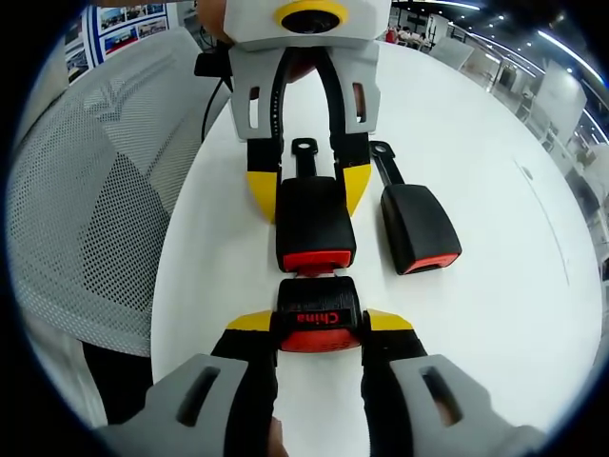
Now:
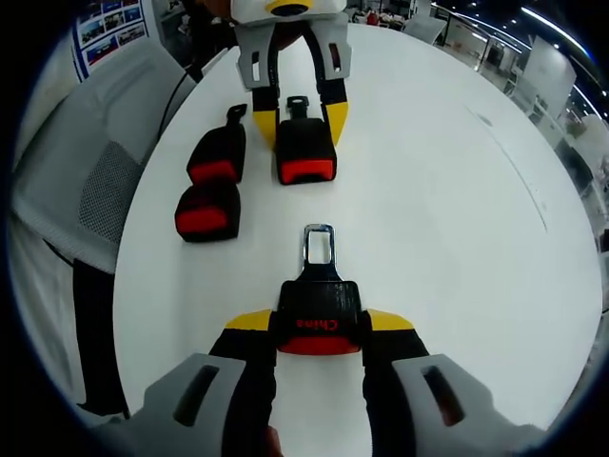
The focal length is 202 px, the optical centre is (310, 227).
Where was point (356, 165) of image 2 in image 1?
hidden
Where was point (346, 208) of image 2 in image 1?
[454, 291]
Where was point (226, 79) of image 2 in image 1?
hidden
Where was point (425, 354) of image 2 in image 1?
on the gripper
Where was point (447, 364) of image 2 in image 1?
on the gripper
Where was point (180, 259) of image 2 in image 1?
hidden
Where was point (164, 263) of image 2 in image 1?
hidden
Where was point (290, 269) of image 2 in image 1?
hidden
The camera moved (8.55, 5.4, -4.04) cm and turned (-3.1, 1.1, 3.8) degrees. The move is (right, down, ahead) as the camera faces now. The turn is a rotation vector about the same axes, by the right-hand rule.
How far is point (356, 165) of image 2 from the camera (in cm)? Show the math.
Same point in image 1: hidden, so can't triangulate
Estimated depth ≈ 19.7 cm
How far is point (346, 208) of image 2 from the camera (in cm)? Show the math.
Same point in image 1: (454, 291)
Lens distortion: too large to triangulate
Estimated depth ≈ 17.2 cm
